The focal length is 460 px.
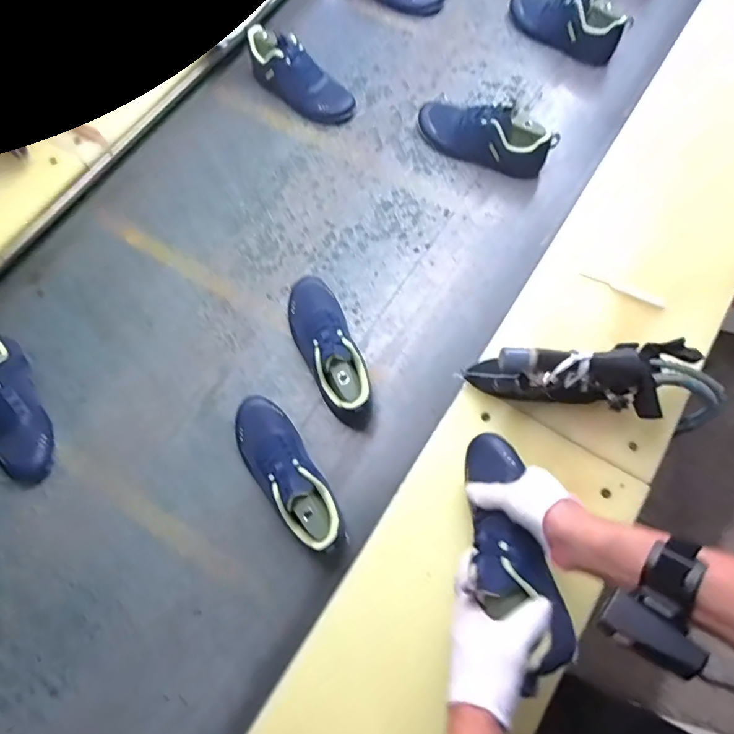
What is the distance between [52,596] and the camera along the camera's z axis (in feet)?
2.071

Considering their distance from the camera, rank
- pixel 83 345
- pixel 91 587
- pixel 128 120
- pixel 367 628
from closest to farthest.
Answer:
pixel 367 628, pixel 91 587, pixel 83 345, pixel 128 120

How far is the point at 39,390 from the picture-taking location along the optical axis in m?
0.745

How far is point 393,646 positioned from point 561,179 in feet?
2.612

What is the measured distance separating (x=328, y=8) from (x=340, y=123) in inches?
13.61

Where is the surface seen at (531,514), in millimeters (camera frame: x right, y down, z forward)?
(161, 145, 452)

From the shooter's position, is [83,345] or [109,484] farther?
[83,345]

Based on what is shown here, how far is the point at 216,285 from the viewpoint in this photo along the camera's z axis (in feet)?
2.611

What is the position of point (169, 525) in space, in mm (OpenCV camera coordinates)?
(-282, 225, 658)

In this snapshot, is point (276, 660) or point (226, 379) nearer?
point (276, 660)

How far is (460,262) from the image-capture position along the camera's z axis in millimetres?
785

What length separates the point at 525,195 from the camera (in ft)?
2.759

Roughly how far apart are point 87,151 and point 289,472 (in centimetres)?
74.5

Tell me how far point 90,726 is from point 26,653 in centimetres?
13.2

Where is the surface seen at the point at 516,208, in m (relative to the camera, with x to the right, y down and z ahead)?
(0.267, -0.283, 0.825)

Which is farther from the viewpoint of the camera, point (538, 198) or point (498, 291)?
point (538, 198)

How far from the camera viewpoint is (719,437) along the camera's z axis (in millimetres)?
1339

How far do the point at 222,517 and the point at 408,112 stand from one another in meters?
0.818

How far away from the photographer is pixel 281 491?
0.587 meters

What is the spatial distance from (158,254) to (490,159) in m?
0.628

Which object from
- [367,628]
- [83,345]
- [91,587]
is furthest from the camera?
[83,345]

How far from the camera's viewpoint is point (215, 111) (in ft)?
3.050

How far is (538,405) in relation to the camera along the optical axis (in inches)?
24.67
